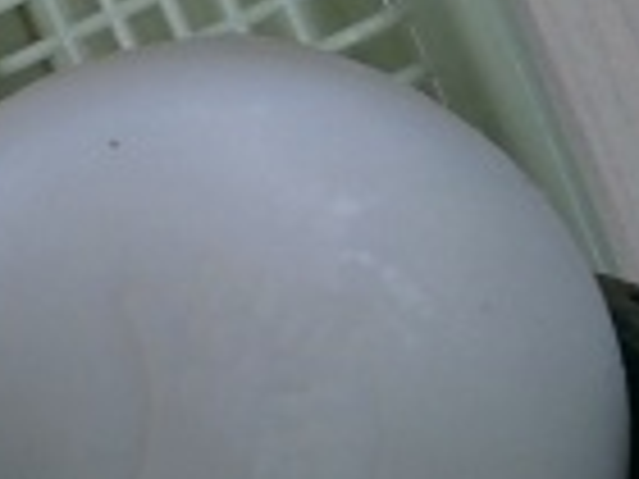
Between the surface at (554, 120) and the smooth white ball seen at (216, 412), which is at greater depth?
surface at (554, 120)

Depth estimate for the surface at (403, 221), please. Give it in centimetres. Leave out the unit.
7.0

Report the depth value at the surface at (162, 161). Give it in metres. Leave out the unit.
0.067

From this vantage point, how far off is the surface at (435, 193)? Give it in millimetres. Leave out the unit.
72

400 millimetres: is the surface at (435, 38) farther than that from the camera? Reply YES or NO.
NO

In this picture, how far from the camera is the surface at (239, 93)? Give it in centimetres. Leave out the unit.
7.0

